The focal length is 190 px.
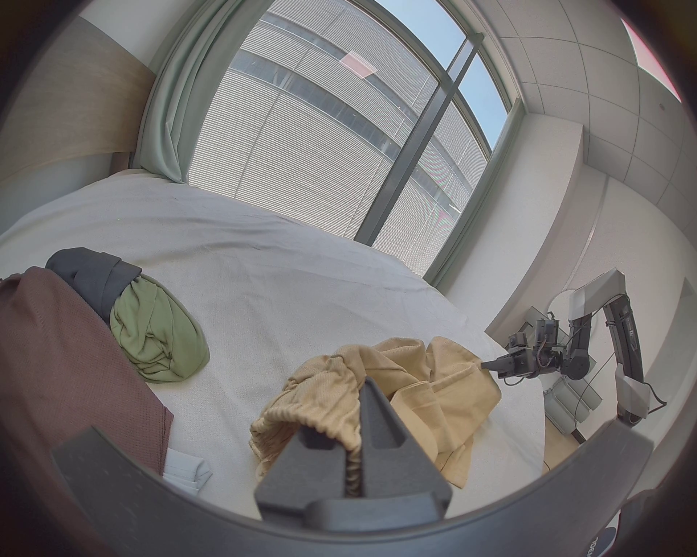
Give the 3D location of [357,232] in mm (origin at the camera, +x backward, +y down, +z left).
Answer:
(-1529, -386, -78)

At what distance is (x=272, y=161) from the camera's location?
3.088 feet

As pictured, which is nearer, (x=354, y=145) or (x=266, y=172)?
(x=266, y=172)

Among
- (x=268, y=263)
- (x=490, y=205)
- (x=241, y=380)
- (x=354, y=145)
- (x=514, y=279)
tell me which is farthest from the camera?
(x=490, y=205)

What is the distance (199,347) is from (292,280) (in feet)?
0.918

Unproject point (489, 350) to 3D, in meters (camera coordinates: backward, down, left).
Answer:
(-0.671, 0.315, -0.622)

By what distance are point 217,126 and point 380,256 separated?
1.277m

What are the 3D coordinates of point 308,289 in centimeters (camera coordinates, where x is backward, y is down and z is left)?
(-44.1, 2.5, 9.5)

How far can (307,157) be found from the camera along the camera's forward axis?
103.0 cm

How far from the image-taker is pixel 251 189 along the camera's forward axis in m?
0.965

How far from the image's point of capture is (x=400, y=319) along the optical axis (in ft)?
1.775

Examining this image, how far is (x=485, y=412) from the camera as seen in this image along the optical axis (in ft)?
0.769

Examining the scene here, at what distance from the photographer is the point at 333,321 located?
381mm

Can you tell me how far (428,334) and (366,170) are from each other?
48.24 inches

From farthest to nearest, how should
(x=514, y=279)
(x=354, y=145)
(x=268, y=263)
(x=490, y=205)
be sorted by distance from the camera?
(x=490, y=205), (x=514, y=279), (x=354, y=145), (x=268, y=263)

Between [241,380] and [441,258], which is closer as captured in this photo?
[241,380]

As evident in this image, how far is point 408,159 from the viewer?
4.105 feet

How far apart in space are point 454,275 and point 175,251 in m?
2.229

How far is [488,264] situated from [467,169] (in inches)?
40.30

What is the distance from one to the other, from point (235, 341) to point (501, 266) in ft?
7.121

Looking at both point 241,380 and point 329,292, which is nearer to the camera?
point 241,380

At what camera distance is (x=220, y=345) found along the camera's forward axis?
0.207 metres

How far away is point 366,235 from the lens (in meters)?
1.473
